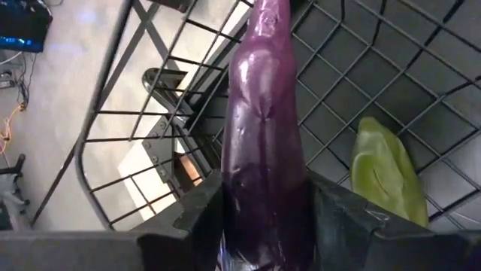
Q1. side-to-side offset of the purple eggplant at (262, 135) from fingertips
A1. 0.3 centimetres to the left.

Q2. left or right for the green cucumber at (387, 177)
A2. Right.

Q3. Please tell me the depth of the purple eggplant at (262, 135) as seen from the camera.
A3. About 8.1 centimetres.

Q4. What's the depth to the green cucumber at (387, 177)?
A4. About 15.1 centimetres.

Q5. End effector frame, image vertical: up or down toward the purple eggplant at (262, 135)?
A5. Up.

